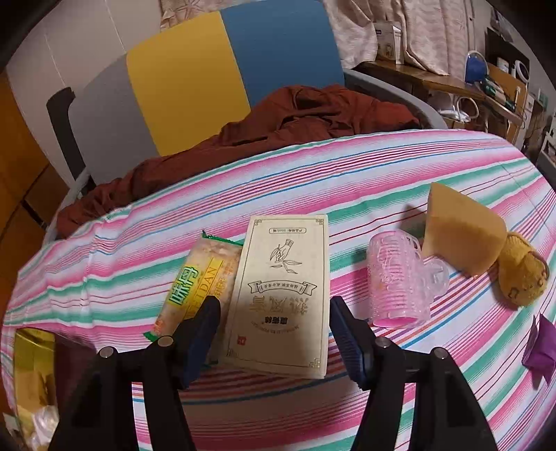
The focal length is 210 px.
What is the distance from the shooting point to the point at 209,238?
17.8cm

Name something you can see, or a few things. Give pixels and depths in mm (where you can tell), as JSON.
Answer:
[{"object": "pink plastic roller", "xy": [400, 281], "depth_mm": 114}, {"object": "cream flat box", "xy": [281, 295], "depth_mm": 124}, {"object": "purple packet", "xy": [542, 350]}, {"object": "tan cone-shaped paper", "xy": [462, 232]}, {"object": "yellow knitted toy", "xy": [521, 278]}]

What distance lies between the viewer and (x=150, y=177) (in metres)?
0.278

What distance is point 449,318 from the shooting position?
0.113 m

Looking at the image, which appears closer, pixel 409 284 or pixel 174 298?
pixel 409 284

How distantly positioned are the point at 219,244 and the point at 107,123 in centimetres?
84.7

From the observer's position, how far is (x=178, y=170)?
283mm

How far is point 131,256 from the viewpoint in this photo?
20.9cm

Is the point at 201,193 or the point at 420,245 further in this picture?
the point at 201,193

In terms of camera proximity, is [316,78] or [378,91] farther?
[316,78]

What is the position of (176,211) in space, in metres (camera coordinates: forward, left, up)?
(0.235, 0.115, 0.037)

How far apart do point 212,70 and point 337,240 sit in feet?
2.349

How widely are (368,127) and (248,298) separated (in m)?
0.439

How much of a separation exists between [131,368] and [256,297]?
8.3 cm

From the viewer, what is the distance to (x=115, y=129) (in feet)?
1.869

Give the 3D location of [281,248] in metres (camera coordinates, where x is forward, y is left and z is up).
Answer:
(0.143, -0.006, -0.004)

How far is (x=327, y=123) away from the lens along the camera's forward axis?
0.387 metres

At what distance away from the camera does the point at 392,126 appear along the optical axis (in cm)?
35.3
